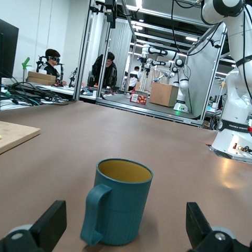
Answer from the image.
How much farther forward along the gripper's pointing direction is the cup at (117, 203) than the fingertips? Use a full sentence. The along-axis distance from the fingertips to the cup at (117, 203) works out to 3.3 in.
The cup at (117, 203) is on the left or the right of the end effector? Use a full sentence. Measured against the claw, the cup at (117, 203) lies left.
